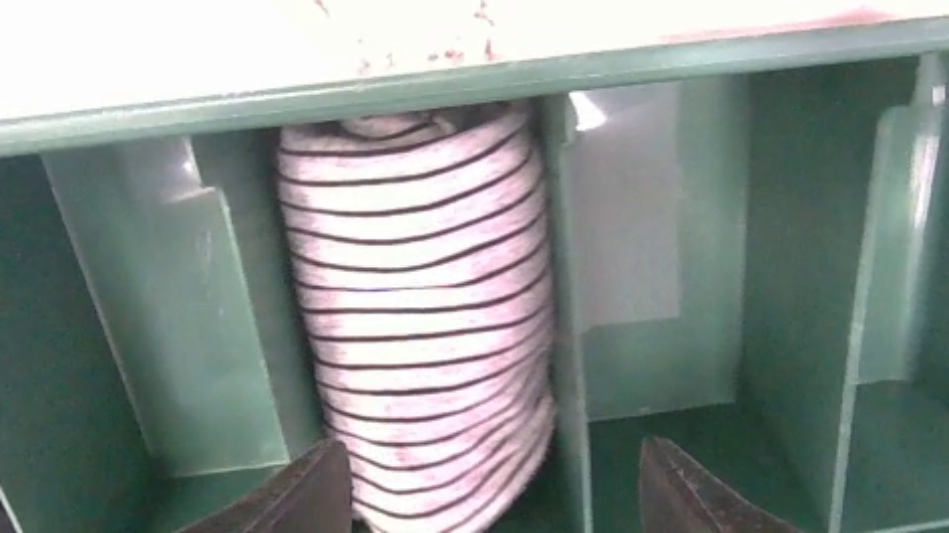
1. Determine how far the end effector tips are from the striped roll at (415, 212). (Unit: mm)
~48 millimeters
